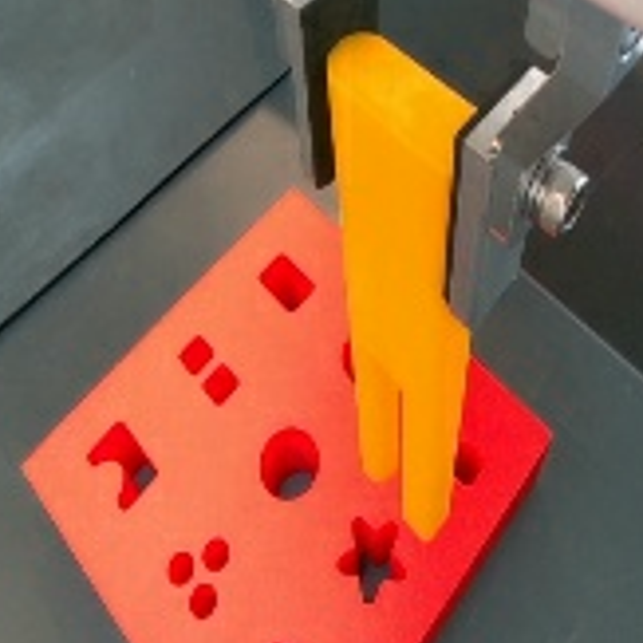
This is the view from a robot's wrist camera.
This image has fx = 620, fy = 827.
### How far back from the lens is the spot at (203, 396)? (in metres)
0.396 m.

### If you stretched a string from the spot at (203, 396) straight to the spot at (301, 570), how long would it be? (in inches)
4.2 in.

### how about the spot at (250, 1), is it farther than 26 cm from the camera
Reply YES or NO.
YES.

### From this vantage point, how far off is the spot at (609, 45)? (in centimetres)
9.5 cm.

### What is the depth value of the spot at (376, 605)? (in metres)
0.329 m.

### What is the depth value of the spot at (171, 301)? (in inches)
19.3 in.

